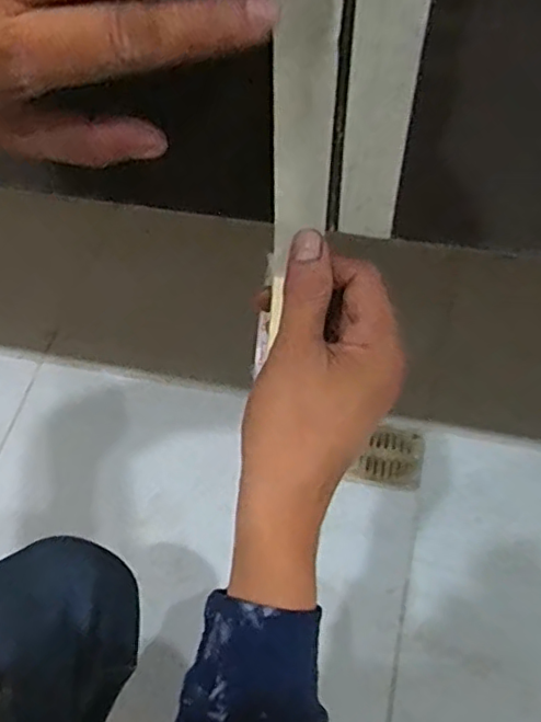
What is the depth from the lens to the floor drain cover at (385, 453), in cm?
91.8
